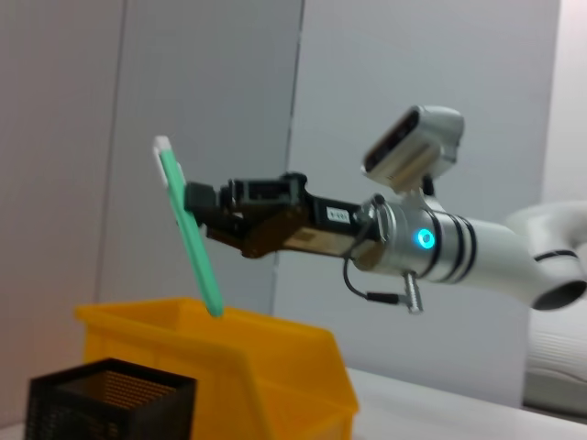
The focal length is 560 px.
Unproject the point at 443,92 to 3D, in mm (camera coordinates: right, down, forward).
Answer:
(244, -204, 877)

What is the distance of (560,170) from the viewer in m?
2.652

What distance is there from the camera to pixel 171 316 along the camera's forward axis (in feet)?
1.925

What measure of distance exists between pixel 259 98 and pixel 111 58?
0.306 m

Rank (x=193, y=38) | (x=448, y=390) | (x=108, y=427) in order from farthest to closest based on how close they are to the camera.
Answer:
(x=448, y=390)
(x=193, y=38)
(x=108, y=427)

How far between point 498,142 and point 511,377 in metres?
0.347

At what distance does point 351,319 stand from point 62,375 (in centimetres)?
62.1

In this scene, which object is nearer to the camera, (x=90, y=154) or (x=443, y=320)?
(x=90, y=154)

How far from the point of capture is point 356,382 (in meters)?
0.804

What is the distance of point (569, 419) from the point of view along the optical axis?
217.1cm

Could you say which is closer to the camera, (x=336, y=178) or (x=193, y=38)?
(x=193, y=38)

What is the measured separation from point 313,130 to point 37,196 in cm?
52.3

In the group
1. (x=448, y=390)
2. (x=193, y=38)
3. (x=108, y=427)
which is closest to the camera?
(x=108, y=427)

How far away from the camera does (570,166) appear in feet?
8.652

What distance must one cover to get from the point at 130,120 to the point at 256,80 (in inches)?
11.11

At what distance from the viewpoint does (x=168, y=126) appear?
2.238 ft

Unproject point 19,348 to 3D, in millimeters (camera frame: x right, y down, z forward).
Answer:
(-250, 118, 527)

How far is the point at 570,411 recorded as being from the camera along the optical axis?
2.193 metres

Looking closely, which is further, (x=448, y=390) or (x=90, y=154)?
(x=448, y=390)

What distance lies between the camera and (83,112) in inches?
22.38

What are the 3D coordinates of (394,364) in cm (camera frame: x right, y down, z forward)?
(16.9, 22.4, 88.4)

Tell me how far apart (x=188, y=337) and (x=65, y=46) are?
12.40 inches

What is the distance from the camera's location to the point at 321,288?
0.934m
